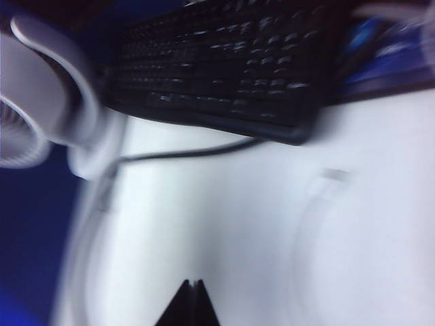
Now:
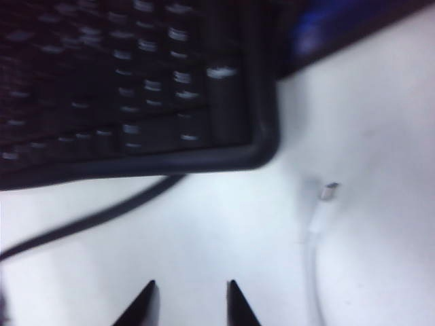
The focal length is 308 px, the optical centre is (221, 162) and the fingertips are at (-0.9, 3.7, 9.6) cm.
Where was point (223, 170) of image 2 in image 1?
[276, 140]
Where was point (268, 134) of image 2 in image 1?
[303, 127]
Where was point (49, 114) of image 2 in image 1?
[198, 82]
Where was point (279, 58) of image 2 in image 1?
[333, 92]
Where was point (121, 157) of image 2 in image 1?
[225, 117]
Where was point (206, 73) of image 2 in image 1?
[288, 86]
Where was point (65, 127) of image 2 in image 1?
[204, 91]
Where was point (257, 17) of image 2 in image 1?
[327, 65]
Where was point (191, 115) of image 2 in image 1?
[271, 104]
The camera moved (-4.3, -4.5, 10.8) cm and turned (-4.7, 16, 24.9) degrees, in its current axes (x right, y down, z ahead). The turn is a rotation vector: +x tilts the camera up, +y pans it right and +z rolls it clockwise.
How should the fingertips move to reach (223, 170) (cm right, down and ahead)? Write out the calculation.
Same point in image 1: (276, 140)
Lens distortion: small
With the camera's turn undone = (276, 140) rotated by (4.7, -16, -24.9) degrees = (172, 112)
Shift in y = 112 - 170 = -58 px
Pixels from centre = 112 - 162 = -50 px
Depth = (focal length * move down - pixels from centre * move ahead) / shift = (308 * (-4.5) - (-50) * 10.8) / (-58) = (-1386 - (-540)) / (-58) = -846 / (-58) = 14.6 cm
Right of the camera = (x - centre x) * depth / focal length = (223 - 221) * 14.6 / 308 = 0.1 cm
Down from the camera = (y - centre y) * depth / focal length = (170 - 162) * 14.6 / 308 = 0.4 cm
Offset = (right, down, depth) - fingertips = (0.1, 0.4, 14.6) - (-0.9, 3.7, 9.6) = (1.0, -3.3, 5.0) cm
If I closed now, would that point be between the fingertips? no
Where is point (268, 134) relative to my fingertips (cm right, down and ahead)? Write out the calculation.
Same point in image 1: (303, 127)
Lens distortion: small
With the camera's turn undone = (303, 127) rotated by (4.7, -16, -24.9) degrees = (191, 90)
Shift in x = 191 - 268 = -77 px
Pixels from centre = 191 - 221 = -30 px
Depth = (focal length * move right - pixels from centre * move ahead) / shift = (308 * (-4.3) - (-30) * 10.8) / (-77) = (-1324.4 - (-324)) / (-77) = -1000.4 / (-77) = 13.0 cm
Right of the camera = (x - centre x) * depth / focal length = (268 - 221) * 13.0 / 308 = 2.0 cm
Down from the camera = (y - centre y) * depth / focal length = (134 - 162) * 13.0 / 308 = -1.2 cm
Offset = (right, down, depth) - fingertips = (2.0, -1.2, 13.0) - (-0.9, 3.7, 9.6) = (2.9, -4.9, 3.4) cm
If I closed now, would that point be between the fingertips? no
